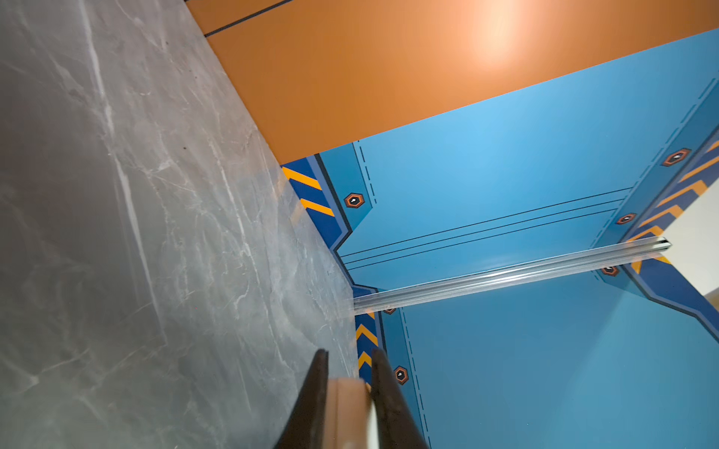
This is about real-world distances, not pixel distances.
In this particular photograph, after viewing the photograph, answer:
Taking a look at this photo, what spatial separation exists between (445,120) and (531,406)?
0.699 meters

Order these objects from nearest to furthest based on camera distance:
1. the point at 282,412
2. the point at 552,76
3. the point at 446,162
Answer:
the point at 282,412 → the point at 552,76 → the point at 446,162

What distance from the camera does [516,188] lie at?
574mm

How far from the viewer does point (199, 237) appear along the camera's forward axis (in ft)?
0.793

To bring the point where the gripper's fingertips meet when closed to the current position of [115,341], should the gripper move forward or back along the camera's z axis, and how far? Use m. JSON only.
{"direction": "forward", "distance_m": 0.062}

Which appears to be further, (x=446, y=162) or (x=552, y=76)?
(x=446, y=162)

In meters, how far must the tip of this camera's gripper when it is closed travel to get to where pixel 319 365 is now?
0.017

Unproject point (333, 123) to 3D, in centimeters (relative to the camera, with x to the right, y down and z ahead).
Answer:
(-3.0, -15.2, 42.3)

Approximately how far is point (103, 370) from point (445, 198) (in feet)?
1.896

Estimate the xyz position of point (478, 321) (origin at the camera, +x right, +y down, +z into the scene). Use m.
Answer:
(0.397, 0.295, 0.781)

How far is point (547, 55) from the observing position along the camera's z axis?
371 mm

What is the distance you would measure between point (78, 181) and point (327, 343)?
0.446m

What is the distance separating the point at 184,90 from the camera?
0.266m

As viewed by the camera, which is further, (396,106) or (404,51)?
(396,106)

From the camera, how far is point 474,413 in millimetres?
658

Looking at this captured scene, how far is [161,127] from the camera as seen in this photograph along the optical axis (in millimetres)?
226

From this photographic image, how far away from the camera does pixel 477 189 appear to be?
22.25 inches

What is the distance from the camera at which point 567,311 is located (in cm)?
73.3

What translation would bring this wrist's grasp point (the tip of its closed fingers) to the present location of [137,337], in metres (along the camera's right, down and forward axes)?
(-0.142, 0.023, 0.075)

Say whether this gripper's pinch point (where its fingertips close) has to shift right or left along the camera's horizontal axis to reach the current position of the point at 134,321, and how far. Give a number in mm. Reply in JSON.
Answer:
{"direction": "left", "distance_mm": 144}

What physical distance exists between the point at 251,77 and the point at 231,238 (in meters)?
0.224

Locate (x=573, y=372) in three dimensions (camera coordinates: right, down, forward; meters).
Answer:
(0.578, 0.369, 0.653)

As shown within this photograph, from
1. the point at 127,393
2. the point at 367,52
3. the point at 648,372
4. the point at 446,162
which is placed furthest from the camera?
the point at 648,372

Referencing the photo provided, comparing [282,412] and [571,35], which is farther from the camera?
[571,35]

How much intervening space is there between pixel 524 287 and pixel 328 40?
0.862 m

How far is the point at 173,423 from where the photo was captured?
0.180 meters

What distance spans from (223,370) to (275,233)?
0.194 meters
